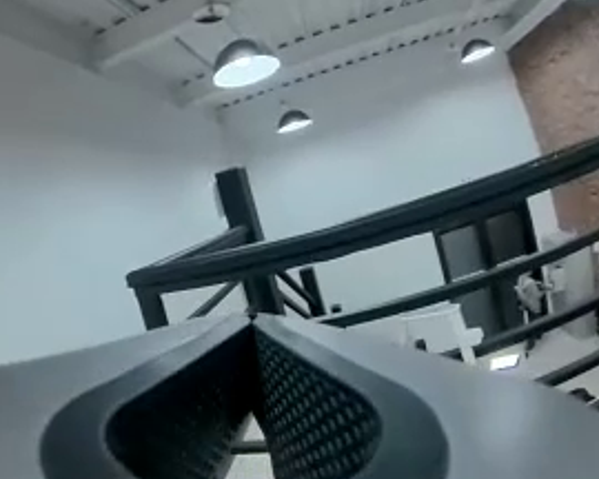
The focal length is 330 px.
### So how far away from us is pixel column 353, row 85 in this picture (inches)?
Approximately 217.0 in.

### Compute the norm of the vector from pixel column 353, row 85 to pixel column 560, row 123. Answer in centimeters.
Approximately 359.4 cm.

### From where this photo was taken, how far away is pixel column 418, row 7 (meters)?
Approximately 3.715 m.

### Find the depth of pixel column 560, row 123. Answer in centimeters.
Approximately 467.4 cm.

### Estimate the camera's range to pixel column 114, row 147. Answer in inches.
Approximately 109.5 in.

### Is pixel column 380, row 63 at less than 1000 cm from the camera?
Yes.

